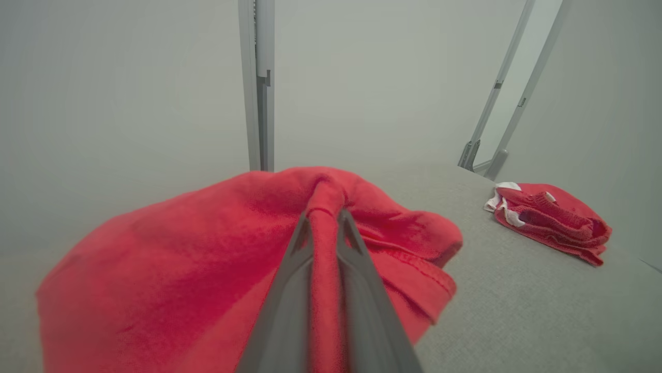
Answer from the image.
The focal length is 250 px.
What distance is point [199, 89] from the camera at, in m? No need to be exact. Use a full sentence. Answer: Judging by eye, point [199, 89] is 0.50 m from the camera.
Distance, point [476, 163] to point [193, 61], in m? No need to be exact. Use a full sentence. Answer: As the crow flies, point [476, 163] to point [193, 61] is 1.24 m.
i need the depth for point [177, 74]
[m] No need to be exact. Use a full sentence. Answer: Point [177, 74] lies at roughly 0.46 m from the camera.
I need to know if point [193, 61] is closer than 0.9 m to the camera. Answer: yep
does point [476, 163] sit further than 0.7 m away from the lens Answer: yep
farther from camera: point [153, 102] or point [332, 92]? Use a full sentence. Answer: When point [153, 102] and point [332, 92] are compared by camera distance, the farther is point [332, 92].
